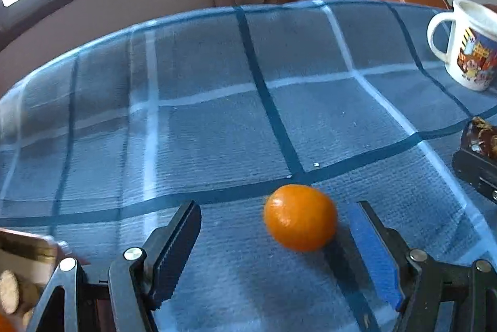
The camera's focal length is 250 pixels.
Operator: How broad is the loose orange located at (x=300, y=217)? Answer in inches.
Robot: 1.6in
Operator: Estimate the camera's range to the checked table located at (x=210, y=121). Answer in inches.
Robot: 7.9in
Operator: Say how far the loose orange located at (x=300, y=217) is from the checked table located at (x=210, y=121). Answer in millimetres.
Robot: 117mm
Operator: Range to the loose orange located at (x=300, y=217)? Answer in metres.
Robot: 0.117m
